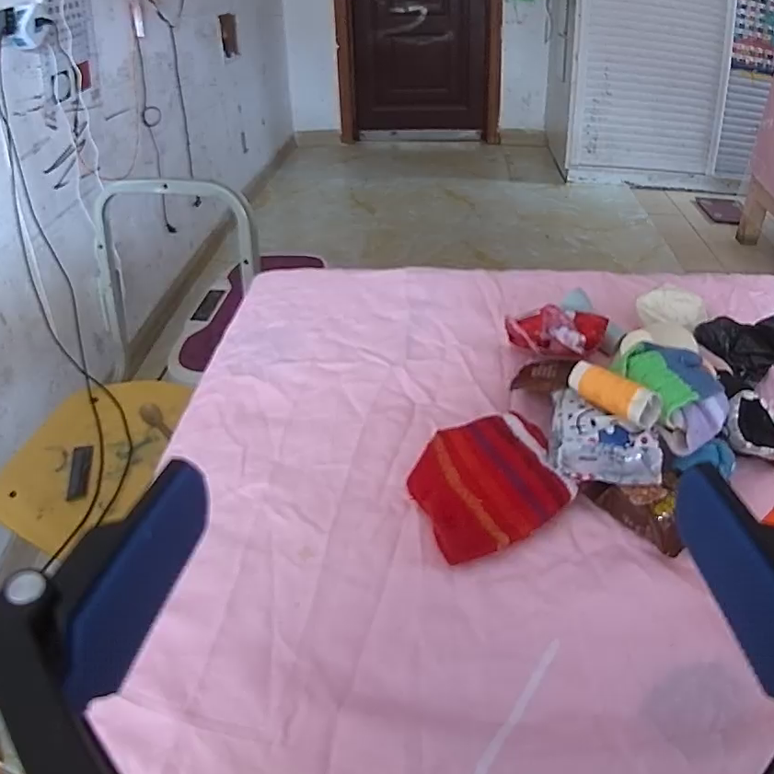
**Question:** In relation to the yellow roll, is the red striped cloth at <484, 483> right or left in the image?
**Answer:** Left.

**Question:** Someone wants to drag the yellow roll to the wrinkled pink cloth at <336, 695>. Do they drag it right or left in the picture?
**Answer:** Left.

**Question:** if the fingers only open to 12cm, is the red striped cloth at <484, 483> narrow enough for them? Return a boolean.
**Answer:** True

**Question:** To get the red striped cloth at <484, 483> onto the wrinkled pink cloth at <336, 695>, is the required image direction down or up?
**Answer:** Down.

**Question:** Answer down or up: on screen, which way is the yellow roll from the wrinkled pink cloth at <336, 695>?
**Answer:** Up.

